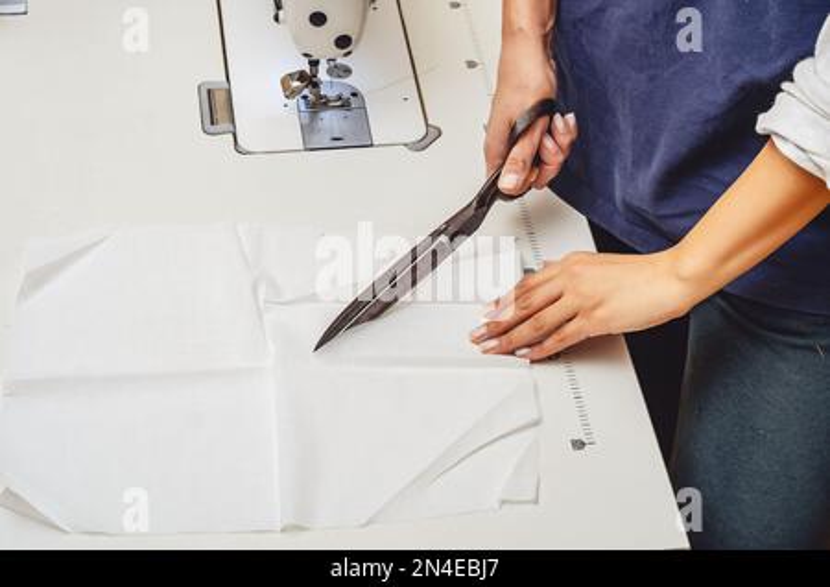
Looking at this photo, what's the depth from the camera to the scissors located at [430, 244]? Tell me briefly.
4.8 feet or so.
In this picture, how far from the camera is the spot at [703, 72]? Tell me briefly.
Maybe 4.7 feet.
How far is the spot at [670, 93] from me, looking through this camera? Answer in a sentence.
That's 4.8 feet.
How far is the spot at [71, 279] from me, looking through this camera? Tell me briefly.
Looks like 4.7 feet.
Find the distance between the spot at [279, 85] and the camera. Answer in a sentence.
I'd estimate 5.4 feet.
